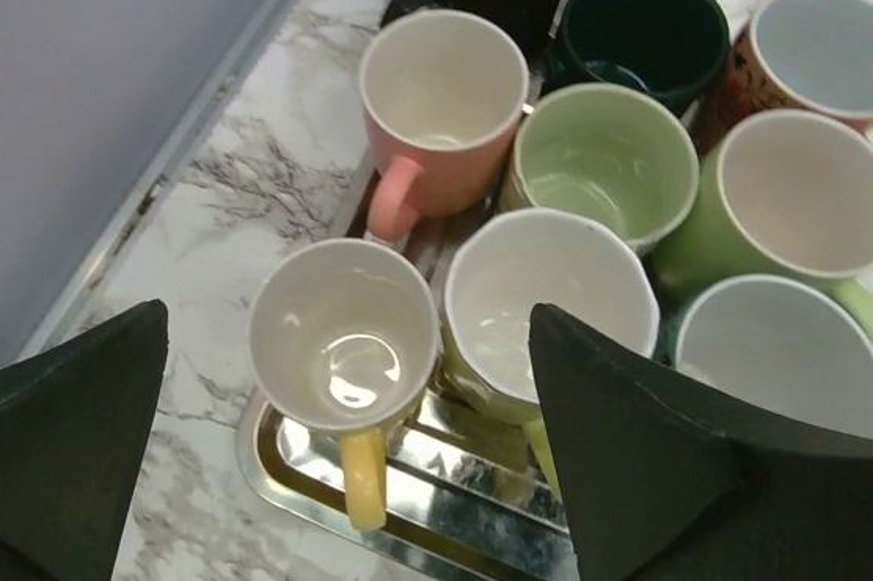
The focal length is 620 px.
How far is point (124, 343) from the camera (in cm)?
12.4
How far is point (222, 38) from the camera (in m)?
0.471
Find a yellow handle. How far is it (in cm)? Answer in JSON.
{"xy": [365, 481], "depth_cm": 23.7}
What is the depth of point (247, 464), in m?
0.325
